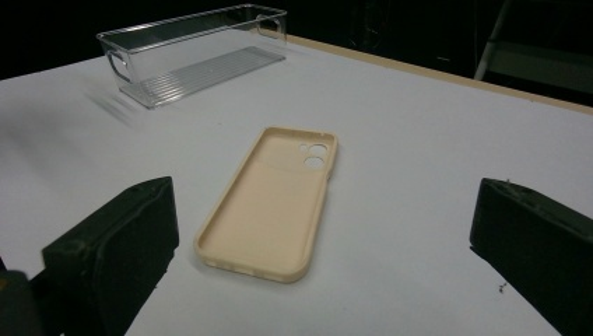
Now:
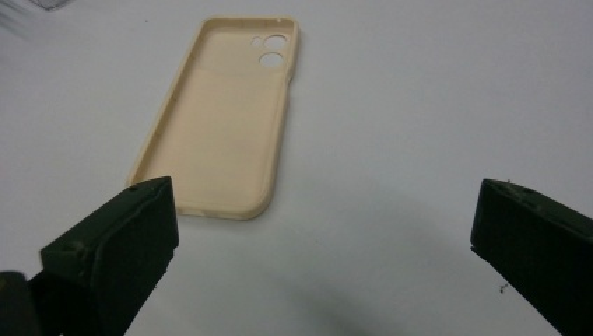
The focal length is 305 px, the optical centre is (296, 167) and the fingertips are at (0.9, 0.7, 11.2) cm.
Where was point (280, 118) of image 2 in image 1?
[320, 206]
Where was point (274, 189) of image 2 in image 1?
[312, 261]
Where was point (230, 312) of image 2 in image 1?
out of view
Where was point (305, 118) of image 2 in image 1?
[340, 208]
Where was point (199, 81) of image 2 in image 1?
[256, 171]
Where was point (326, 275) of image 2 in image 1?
out of view
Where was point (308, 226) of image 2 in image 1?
[339, 295]
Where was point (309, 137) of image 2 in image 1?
[343, 224]
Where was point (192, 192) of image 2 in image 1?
[244, 253]
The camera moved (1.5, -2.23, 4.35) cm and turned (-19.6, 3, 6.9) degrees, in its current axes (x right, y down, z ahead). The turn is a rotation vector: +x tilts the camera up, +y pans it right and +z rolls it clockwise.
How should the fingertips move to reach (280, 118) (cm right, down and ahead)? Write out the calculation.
In image 1: (320, 206)
Lens distortion: small
With the camera's turn undone = (320, 206) rotated by (19.6, -3, -6.9) degrees = (302, 98)
Parallax in x = 302 - 280 = 22 px
Pixels from centre = 302 - 296 = 6 px
Depth = (focal length * move right - pixels from centre * move ahead) / parallax = (305 * 1.5 - 6 * 4.35) / 22 = (457.5 - 26.1) / 22 = 431.4 / 22 = 19.6 cm
Right of the camera = (x - centre x) * depth / focal length = (280 - 296) * 19.6 / 305 = -1.0 cm
Down from the camera = (y - centre y) * depth / focal length = (118 - 167) * 19.6 / 305 = -3.1 cm
From the fingertips = (right, down, depth) - fingertips = (-1.0, -3.1, 19.6) - (0.9, 0.7, 11.2) = (-1.9, -3.8, 8.4) cm
Is that point where the fingertips would close? no
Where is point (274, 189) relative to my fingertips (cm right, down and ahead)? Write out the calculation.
In image 1: (312, 261)
Lens distortion: small
With the camera's turn undone = (312, 261) rotated by (19.6, -3, -6.9) degrees = (300, 152)
Parallax in y = 152 - 189 = -37 px
Pixels from centre = 152 - 167 = -15 px
Depth = (focal length * move down - pixels from centre * move ahead) / parallax = (305 * (-2.23) - (-15) * 4.35) / (-37) = (-680.15 - (-65.25)) / (-37) = -614.9 / (-37) = 16.6 cm
Right of the camera = (x - centre x) * depth / focal length = (274 - 296) * 16.6 / 305 = -1.2 cm
Down from the camera = (y - centre y) * depth / focal length = (189 - 167) * 16.6 / 305 = 1.2 cm
From the fingertips = (right, down, depth) - fingertips = (-1.2, 1.2, 16.6) - (0.9, 0.7, 11.2) = (-2.1, 0.5, 5.4) cm
Is that point where the fingertips would close? no
